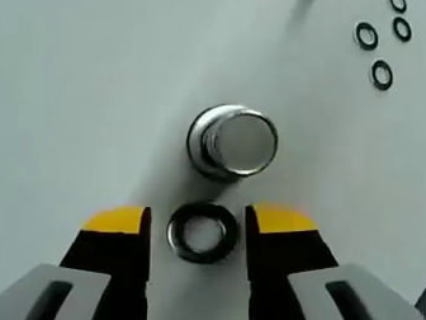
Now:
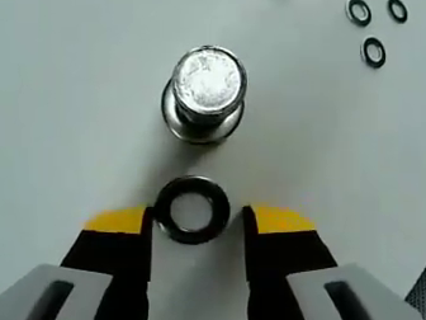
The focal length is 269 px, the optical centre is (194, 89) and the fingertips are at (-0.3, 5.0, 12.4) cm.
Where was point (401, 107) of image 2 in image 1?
[408, 124]
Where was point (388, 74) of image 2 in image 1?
[395, 94]
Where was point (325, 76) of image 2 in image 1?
[336, 102]
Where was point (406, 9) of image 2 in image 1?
[410, 27]
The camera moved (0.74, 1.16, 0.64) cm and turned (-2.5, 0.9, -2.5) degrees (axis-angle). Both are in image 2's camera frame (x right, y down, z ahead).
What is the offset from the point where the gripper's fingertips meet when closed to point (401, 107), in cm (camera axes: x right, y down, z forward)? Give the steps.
Same point in image 1: (408, 124)
Lens distortion: too large to triangulate
Depth ≈ 13.2 cm
Right of the camera ≈ 13.0 cm
Down from the camera ≈ 1.1 cm
Offset = (right, down, depth) - fingertips = (13.0, 1.1, 13.2) - (-0.3, 5.0, 12.4) = (13.3, -3.9, 0.8) cm
If I closed now, would that point be between the fingertips? no
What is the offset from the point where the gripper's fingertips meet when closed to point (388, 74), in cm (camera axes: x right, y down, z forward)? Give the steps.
Same point in image 1: (395, 94)
Lens distortion: too large to triangulate
Depth ≈ 13.5 cm
Right of the camera ≈ 12.0 cm
Down from the camera ≈ -1.0 cm
Offset = (right, down, depth) - fingertips = (12.0, -1.0, 13.5) - (-0.3, 5.0, 12.4) = (12.3, -6.0, 1.1) cm
If I closed now, would that point be between the fingertips? no
